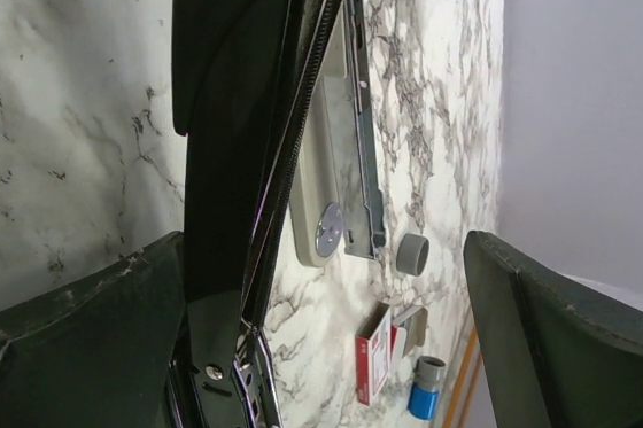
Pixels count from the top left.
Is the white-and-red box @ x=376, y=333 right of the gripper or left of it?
The white-and-red box @ x=376, y=333? right.
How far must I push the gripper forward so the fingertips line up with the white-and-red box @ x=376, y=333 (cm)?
About 6.0 cm, forward only.
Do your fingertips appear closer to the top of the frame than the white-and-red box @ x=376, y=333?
Yes.
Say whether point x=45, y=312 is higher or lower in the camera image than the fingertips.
Point x=45, y=312 is lower in the camera image.
